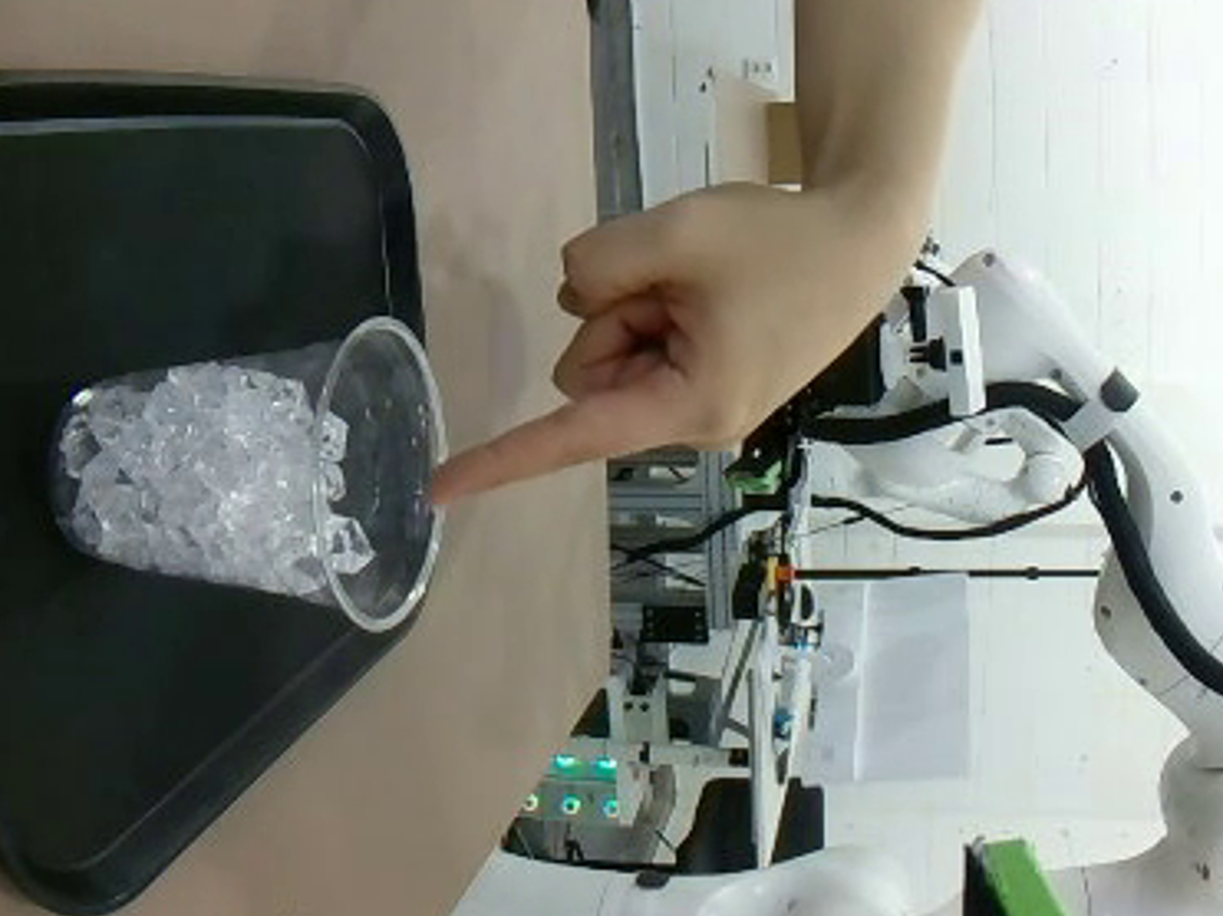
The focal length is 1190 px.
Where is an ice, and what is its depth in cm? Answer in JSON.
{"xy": [196, 469], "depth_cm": 32.0}
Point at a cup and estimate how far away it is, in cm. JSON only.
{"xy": [268, 472], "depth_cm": 31.9}
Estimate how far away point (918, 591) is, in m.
2.68
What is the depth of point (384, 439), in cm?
37.3
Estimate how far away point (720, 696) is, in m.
2.59
